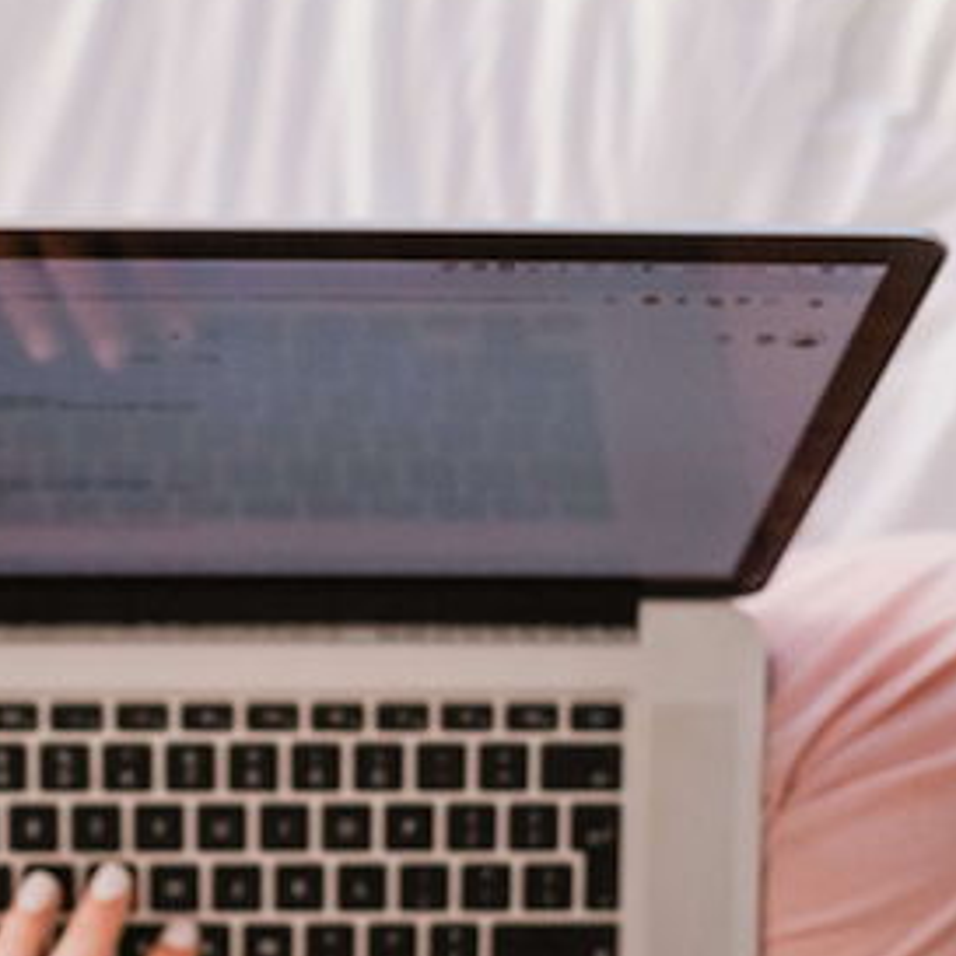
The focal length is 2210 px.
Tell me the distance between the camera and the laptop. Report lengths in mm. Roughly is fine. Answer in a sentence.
In camera coordinates, the laptop has a depth of 661 mm.
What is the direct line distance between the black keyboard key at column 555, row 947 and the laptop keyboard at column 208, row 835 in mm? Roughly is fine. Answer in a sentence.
In the real scene, the black keyboard key at column 555, row 947 and the laptop keyboard at column 208, row 835 are separated by 110 mm, point to point.
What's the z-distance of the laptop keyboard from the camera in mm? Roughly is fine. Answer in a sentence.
The depth of the laptop keyboard is 663 mm.
